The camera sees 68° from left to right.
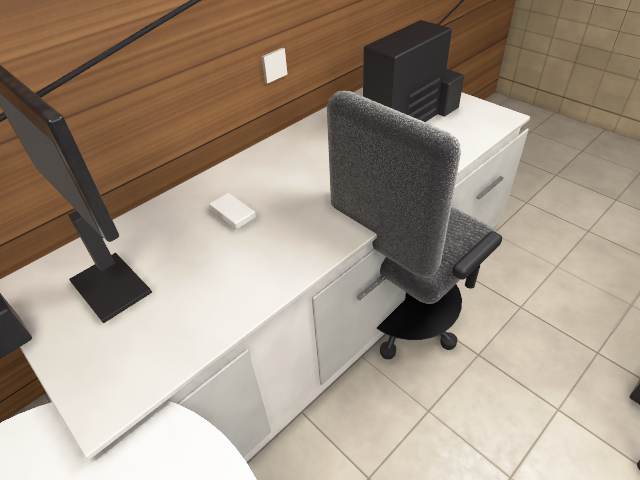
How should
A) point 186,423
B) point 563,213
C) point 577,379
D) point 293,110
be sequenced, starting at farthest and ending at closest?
point 563,213 > point 293,110 > point 577,379 > point 186,423

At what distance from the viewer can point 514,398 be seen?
2124 mm

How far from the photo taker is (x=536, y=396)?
2.125m

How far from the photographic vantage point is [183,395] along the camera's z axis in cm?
143.2

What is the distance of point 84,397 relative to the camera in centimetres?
134.8

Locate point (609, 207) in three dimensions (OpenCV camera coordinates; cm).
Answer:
(184.4, -20.7, 300.6)

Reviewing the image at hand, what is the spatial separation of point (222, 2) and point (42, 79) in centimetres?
76.9

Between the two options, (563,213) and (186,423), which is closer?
(186,423)

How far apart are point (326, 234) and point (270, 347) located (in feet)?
1.518

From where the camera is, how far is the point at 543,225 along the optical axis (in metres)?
2.918

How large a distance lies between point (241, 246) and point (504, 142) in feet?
4.580

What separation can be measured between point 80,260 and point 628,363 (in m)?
2.438

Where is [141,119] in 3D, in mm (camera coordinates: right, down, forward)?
(-732, -494, 1936)

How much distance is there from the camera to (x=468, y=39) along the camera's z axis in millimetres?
3429

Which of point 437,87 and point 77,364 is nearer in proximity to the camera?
point 77,364

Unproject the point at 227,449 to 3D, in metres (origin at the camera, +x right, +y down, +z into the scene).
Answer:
(-0.249, 0.564, 1.272)

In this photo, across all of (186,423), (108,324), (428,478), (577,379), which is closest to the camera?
(186,423)

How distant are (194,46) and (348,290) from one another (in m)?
1.182

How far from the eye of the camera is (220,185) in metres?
2.040

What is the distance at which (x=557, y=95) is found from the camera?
3.785m

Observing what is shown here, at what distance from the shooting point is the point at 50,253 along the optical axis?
5.859 ft

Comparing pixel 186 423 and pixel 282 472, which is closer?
pixel 186 423

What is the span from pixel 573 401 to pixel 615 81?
251.0 cm
